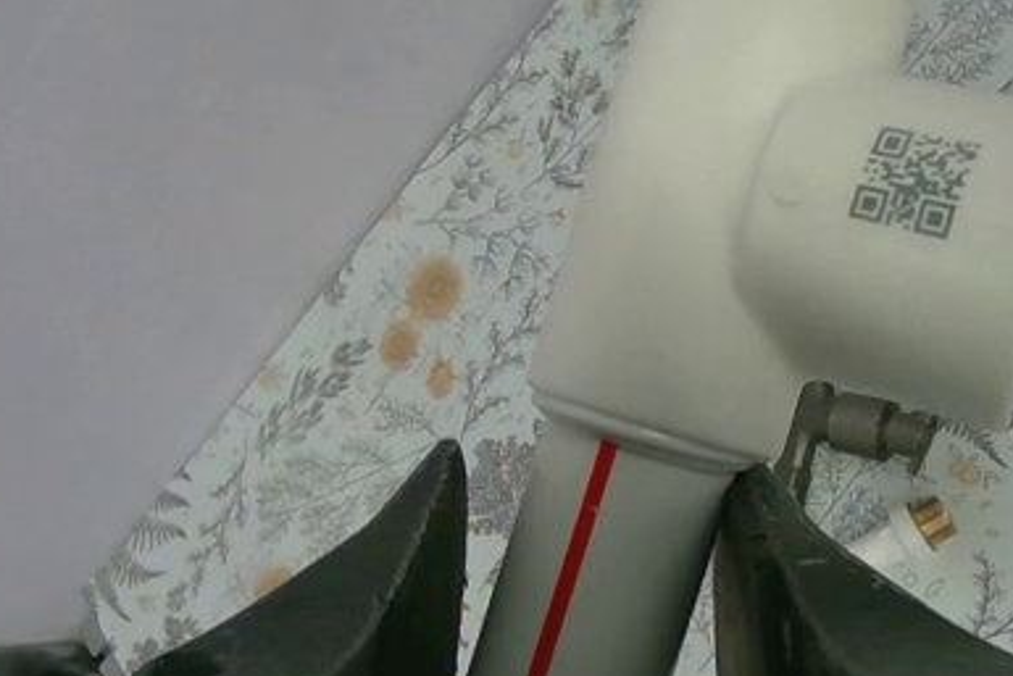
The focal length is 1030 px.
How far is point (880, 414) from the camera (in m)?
0.471
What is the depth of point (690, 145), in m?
0.118
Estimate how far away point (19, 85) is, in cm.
45.4
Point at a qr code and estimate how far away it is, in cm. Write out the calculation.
Position in the image: (914, 169)
Edges: (863, 167), (960, 192)
Apparent size = sqrt((960 - 863)^2 + (192 - 167)^2) = 100 px
Actual size: about 1.0 cm
Distance = focal length * actual size / apparent size = 1030 * 1.0 / 100 = 10.3 cm
